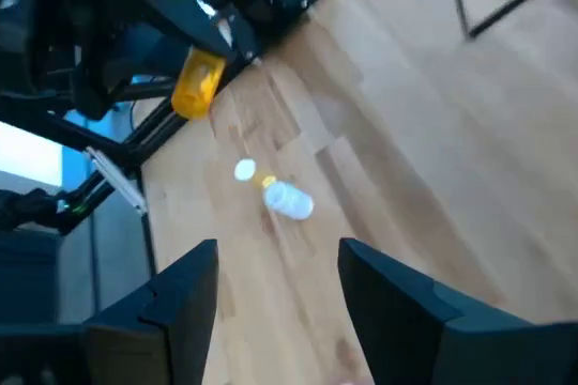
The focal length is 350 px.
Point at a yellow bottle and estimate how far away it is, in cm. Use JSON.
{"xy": [204, 65], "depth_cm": 21.2}
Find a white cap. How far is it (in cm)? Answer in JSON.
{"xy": [245, 169], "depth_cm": 42.4}
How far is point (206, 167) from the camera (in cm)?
56.5
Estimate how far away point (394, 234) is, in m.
0.354
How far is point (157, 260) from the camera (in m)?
0.572
